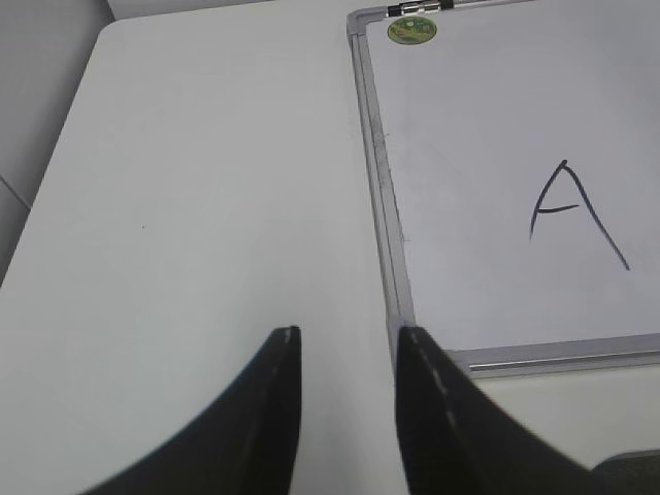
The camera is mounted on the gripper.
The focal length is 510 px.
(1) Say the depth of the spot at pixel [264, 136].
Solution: Around 50.2 cm.
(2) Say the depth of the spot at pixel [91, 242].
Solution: Around 44.4 cm.
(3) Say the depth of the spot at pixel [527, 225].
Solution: Around 39.9 cm.
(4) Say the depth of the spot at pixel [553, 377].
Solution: Around 32.9 cm.
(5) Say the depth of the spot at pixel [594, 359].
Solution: Around 33.1 cm.
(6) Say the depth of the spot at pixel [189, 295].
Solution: Around 39.9 cm.
